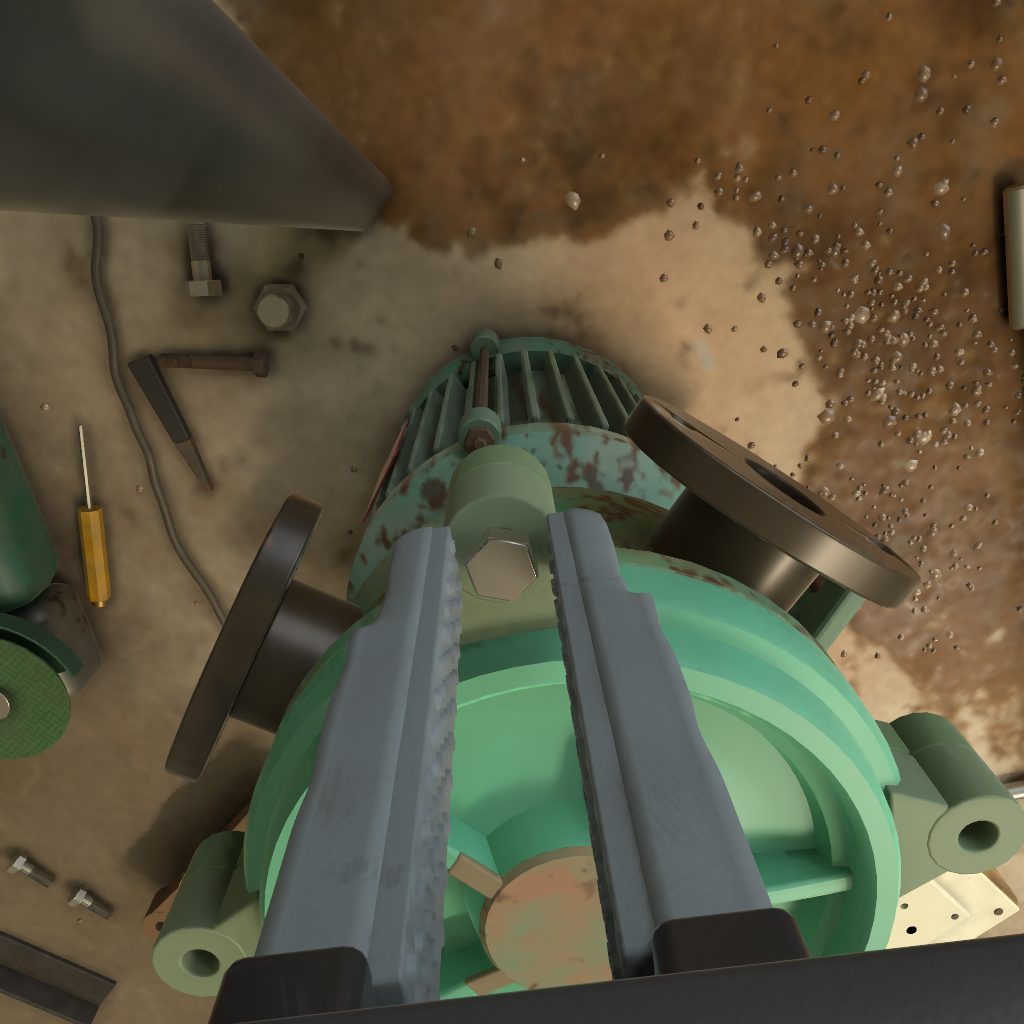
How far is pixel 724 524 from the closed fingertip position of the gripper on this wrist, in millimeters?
70

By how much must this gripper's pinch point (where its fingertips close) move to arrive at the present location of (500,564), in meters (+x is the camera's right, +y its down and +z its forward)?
(0.000, 0.001, -0.005)

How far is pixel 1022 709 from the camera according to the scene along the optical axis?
0.587 m

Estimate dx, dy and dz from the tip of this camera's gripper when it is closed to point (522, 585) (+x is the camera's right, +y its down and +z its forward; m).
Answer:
(0.004, 0.006, -0.003)

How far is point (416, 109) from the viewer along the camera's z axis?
43.5cm

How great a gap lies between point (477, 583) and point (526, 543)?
0.013 meters

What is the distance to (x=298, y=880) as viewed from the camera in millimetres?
83

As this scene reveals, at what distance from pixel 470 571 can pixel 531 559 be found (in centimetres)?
1.2

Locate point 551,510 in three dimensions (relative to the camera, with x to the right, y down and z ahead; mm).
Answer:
(8, 0, 175)

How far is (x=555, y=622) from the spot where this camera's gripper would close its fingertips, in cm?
2.2

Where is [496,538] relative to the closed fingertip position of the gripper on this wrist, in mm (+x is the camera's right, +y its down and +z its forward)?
(-1, -4, -7)

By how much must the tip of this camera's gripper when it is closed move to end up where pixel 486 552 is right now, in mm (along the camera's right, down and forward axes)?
(-3, -1, -6)

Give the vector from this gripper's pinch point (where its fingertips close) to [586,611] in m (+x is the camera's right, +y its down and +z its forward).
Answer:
(0.013, 0.006, -0.043)

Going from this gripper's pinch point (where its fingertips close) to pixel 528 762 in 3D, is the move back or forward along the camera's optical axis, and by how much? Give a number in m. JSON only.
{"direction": "forward", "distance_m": 0.033}

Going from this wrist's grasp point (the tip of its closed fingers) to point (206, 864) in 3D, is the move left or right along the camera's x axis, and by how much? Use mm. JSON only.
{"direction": "left", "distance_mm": 82}

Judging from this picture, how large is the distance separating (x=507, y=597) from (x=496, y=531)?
0.013 metres

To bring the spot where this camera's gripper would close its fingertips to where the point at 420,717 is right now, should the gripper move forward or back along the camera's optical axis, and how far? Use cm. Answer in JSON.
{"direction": "back", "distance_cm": 6.1}

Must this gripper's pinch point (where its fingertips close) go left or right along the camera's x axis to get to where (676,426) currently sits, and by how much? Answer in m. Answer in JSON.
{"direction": "right", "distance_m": 0.042}

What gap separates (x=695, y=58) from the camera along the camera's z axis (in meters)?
0.429

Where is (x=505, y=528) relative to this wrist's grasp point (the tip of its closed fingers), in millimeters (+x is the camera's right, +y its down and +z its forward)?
(0, -6, 2)
